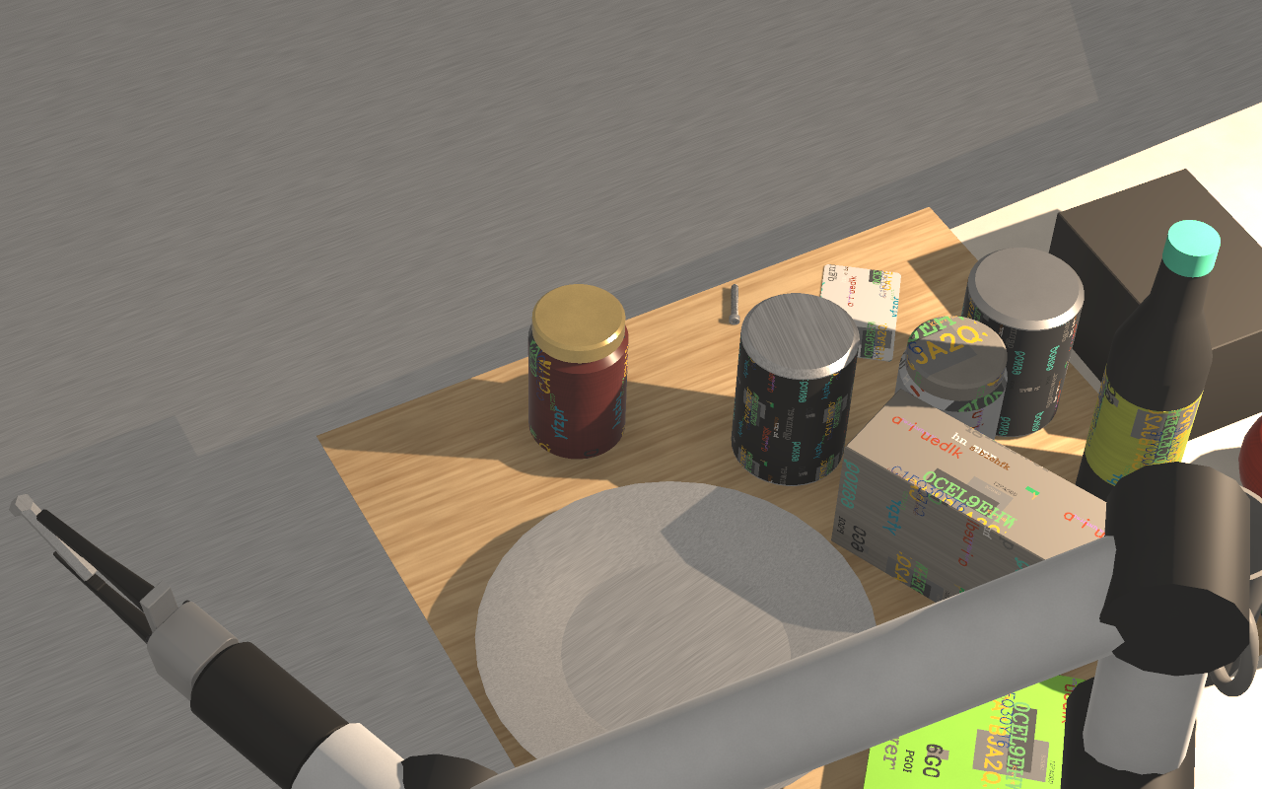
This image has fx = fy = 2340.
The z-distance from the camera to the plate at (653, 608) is 1.4 m.
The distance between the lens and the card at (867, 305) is 1.6 m.
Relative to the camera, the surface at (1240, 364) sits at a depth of 1.5 m.
